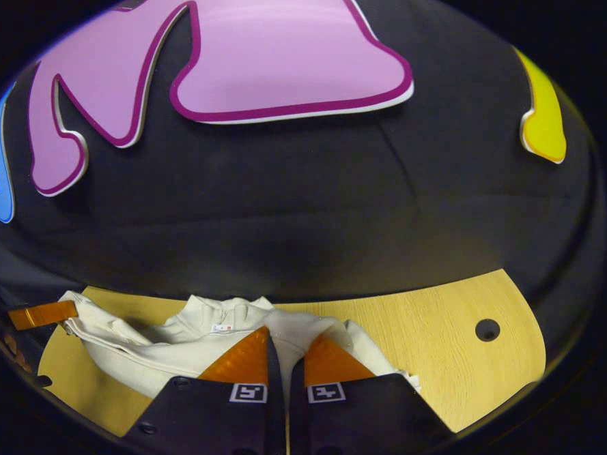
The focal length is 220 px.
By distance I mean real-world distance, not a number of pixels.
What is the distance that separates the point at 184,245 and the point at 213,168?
0.445 ft

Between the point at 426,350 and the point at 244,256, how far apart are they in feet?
1.110

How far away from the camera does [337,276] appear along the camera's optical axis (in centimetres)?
31.2

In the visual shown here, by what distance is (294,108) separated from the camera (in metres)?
0.127

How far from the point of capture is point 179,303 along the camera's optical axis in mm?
429

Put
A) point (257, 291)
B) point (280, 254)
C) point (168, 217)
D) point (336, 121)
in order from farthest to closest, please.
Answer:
1. point (257, 291)
2. point (280, 254)
3. point (168, 217)
4. point (336, 121)

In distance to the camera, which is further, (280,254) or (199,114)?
(280,254)

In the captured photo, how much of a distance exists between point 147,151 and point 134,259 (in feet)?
0.766

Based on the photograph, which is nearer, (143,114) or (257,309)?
(143,114)

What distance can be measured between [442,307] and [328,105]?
421 millimetres

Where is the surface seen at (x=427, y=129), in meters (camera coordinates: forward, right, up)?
(0.151, 0.111, 0.095)

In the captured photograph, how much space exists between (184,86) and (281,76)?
66 millimetres

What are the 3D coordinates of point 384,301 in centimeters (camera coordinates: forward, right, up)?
(38.2, 15.9, -16.0)

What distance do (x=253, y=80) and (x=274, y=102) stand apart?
0.92 inches

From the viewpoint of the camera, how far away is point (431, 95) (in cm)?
12.6

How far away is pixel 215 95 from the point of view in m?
0.113

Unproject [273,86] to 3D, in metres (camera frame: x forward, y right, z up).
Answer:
(0.116, -0.016, 0.106)

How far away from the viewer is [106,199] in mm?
169

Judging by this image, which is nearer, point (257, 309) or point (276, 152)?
point (276, 152)

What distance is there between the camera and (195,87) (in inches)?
4.11

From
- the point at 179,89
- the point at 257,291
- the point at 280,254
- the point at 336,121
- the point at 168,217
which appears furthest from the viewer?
the point at 257,291

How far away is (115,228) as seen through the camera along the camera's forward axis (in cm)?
20.8

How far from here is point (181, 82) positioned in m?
0.097
